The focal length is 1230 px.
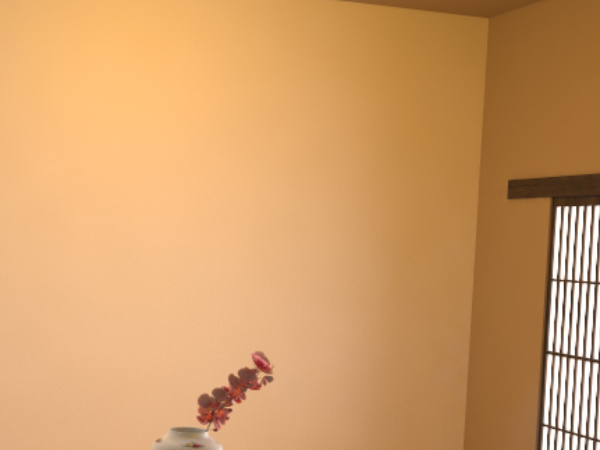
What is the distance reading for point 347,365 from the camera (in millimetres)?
7011

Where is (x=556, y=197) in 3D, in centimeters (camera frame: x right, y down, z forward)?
(133, -14, 651)

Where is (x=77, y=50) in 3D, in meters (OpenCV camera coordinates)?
(-1.18, -0.92, 6.50)

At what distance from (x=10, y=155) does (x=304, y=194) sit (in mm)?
1638

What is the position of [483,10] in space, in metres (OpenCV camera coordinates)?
(1.03, -1.21, 7.10)

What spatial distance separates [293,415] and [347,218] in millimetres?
1156

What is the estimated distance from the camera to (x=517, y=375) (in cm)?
674

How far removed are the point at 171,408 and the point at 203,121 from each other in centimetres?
157

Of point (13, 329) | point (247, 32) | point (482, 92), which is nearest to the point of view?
point (13, 329)

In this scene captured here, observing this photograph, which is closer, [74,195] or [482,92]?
[74,195]

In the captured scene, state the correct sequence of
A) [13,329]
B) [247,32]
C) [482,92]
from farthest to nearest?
[482,92]
[247,32]
[13,329]

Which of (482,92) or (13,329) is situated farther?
(482,92)

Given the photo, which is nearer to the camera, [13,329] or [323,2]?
[13,329]

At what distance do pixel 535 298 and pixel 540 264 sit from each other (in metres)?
0.19

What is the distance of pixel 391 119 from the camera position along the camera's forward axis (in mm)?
7108

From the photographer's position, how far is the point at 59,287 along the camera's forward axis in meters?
6.46

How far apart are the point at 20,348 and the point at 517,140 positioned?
2.93 metres

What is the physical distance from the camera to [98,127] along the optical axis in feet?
21.4

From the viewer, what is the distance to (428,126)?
23.6 feet

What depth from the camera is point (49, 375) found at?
21.1ft

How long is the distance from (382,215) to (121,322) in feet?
5.31

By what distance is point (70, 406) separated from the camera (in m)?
6.48

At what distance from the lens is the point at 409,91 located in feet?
23.4
